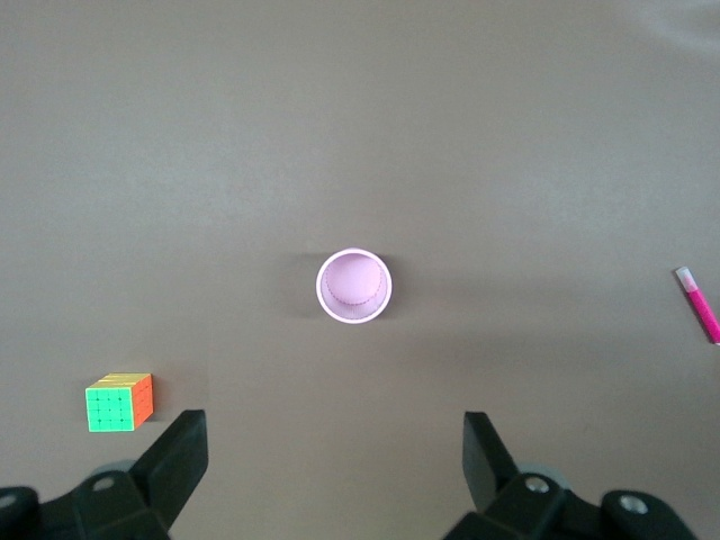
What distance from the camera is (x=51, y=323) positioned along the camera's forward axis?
612 millimetres

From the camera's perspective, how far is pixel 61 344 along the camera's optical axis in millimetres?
616

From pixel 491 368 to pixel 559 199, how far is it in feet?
0.857

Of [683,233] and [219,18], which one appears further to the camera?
[683,233]

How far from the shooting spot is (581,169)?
611 millimetres

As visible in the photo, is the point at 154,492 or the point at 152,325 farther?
the point at 152,325

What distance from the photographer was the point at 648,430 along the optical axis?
656 millimetres

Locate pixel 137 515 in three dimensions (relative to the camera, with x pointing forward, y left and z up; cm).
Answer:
(8.7, 4.5, -4.8)

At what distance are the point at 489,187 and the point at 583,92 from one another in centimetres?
18.2

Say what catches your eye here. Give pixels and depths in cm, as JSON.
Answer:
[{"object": "pink marker", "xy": [696, 304], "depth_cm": 63.3}, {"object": "pink cup", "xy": [353, 286], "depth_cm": 60.9}]

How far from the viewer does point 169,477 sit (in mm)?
123

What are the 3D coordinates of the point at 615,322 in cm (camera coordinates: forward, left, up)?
(63.7, -37.2, -7.0)

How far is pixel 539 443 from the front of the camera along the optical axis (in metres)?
0.653

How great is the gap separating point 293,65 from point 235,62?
0.077 m

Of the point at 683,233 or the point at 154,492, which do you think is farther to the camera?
the point at 683,233

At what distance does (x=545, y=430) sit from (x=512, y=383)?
0.299 feet

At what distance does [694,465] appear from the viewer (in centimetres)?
66.3

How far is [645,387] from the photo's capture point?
2.128 ft
